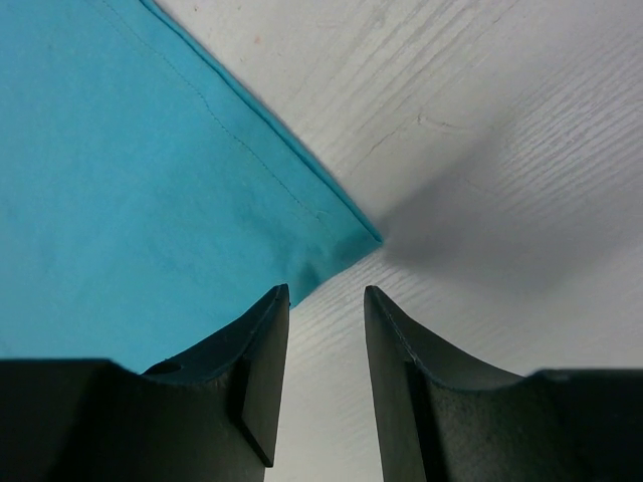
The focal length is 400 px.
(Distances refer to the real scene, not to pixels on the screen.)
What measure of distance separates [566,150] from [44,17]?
214 mm

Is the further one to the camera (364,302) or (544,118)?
(364,302)

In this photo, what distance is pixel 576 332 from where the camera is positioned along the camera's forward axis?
145 mm

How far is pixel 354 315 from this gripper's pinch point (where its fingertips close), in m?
0.031

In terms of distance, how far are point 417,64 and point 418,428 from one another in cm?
11.1

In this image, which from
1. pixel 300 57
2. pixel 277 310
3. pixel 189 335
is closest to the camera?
pixel 277 310

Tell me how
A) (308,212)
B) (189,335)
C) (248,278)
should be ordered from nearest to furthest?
1. (308,212)
2. (248,278)
3. (189,335)

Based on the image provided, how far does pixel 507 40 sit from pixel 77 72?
177mm

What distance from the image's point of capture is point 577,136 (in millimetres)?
121

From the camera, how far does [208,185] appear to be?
174 mm

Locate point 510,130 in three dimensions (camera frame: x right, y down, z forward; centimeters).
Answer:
(5.8, -3.8, 12.7)

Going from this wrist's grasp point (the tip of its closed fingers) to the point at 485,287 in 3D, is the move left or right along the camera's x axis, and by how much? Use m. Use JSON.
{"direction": "right", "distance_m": 0.061}

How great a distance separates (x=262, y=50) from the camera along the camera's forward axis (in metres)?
0.143

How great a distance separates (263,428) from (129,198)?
0.144 metres

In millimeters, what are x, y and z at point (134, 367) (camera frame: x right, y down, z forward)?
(-123, 75, 247)

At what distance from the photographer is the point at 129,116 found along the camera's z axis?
17.4cm

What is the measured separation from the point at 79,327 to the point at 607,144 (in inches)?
11.43

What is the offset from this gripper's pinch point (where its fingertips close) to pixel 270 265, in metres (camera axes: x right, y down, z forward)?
(-0.025, -0.010, 0.030)

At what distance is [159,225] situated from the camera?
193 mm

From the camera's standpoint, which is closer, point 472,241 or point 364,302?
point 472,241

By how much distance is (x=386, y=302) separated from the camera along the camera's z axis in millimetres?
125

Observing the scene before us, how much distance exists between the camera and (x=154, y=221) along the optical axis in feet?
0.634

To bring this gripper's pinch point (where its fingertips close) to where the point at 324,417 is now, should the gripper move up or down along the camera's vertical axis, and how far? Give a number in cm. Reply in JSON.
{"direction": "down", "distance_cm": 7.1}

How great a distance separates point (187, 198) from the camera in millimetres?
181

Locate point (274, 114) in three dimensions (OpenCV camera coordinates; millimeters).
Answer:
(-21, -51, 152)

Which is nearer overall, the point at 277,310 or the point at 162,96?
the point at 277,310

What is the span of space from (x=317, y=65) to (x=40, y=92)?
142 mm
